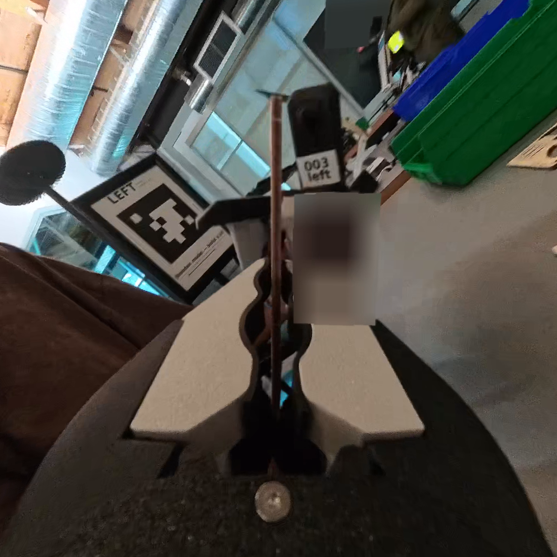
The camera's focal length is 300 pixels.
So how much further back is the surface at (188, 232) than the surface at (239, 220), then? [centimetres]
51.7 centimeters

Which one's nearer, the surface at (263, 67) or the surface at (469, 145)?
the surface at (469, 145)

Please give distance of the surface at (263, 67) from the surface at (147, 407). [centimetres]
571.1 centimeters

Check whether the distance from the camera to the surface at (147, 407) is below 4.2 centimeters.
no

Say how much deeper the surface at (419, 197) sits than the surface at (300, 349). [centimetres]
47.3 centimeters

